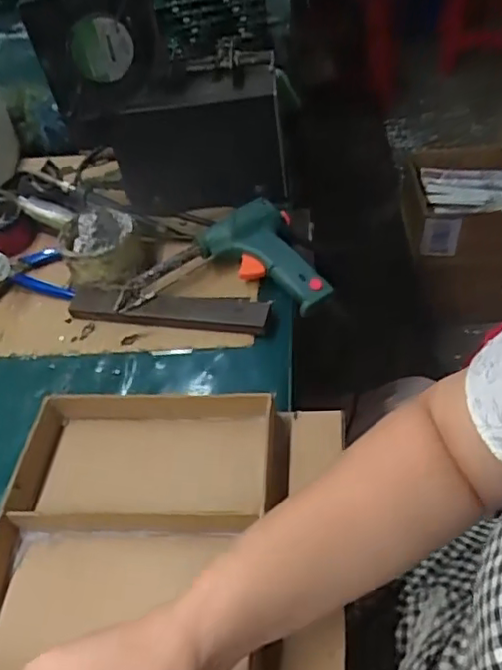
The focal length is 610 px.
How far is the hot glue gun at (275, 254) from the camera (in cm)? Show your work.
Opposite edges: (229, 213), (305, 315)
True span: about 13.0 cm
Span in pixels = sqrt((305 - 229)^2 + (315 - 213)^2) = 127 px
Distance = focal length * true span / span in pixels = 610 * 13.0 / 127 = 62.4 cm
